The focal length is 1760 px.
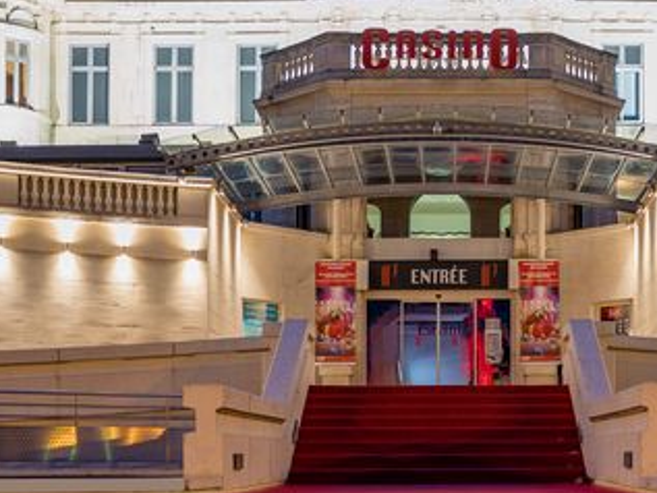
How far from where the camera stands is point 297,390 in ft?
101

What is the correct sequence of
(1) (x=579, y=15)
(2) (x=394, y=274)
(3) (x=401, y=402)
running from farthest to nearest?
(1) (x=579, y=15)
(2) (x=394, y=274)
(3) (x=401, y=402)

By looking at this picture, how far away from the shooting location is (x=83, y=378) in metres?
30.9

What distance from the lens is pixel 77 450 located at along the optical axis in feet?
85.3

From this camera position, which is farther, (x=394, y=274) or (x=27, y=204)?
(x=394, y=274)

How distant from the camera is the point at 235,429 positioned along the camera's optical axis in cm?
2426

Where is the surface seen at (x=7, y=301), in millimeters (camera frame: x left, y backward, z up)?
(6675, -37322, -1130)

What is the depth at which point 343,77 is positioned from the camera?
45265mm

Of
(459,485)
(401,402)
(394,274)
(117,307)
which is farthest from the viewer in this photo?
(394,274)

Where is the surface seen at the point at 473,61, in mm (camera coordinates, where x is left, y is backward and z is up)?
(-3761, -45452, 4815)

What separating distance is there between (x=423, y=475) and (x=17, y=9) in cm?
3318

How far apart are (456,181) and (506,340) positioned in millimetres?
5676

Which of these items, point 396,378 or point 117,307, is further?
point 396,378

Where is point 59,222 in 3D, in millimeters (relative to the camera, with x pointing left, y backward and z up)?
(5753, -38183, 521)

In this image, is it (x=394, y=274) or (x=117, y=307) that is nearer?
(x=117, y=307)

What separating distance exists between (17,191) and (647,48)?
89.3 feet

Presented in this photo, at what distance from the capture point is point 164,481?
73.1 ft

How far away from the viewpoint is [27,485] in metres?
21.6

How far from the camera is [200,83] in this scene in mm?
58730

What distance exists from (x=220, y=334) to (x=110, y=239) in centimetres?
381

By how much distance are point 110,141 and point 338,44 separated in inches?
625

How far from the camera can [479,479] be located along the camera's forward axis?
28552 mm

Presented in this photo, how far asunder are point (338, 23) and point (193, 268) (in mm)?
18741
